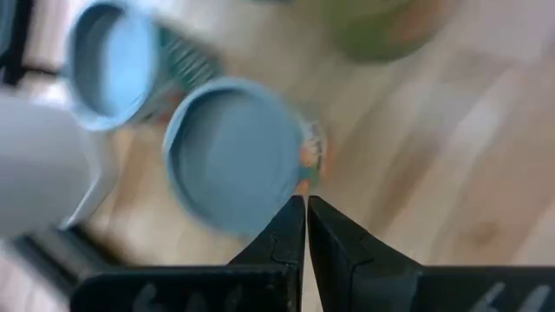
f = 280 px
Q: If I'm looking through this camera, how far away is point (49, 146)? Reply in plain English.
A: The range from the camera to point (49, 146) is 0.219 m.
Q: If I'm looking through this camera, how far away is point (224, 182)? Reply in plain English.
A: The range from the camera to point (224, 182) is 0.140 m.
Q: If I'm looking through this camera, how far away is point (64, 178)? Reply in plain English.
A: The range from the camera to point (64, 178) is 0.232 m.
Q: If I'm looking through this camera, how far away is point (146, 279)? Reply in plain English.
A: The range from the camera to point (146, 279) is 0.035 m.
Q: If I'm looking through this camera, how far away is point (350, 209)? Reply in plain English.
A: The range from the camera to point (350, 209) is 0.212 m.
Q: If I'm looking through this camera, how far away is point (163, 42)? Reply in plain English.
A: The range from the camera to point (163, 42) is 0.144 m.
